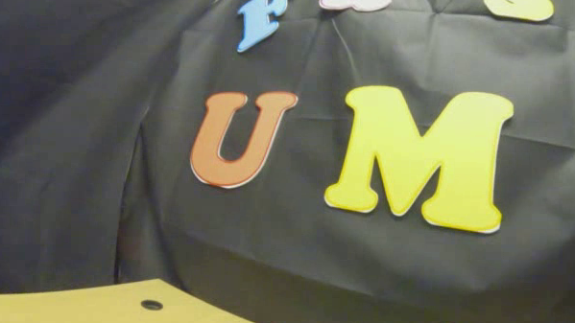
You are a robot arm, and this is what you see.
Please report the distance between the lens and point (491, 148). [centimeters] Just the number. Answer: 47.7
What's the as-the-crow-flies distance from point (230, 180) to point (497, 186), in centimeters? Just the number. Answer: 59.3
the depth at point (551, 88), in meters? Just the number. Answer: 0.447
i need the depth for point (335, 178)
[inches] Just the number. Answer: 24.5
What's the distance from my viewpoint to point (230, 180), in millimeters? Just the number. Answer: 756
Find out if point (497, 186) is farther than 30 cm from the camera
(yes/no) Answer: Yes
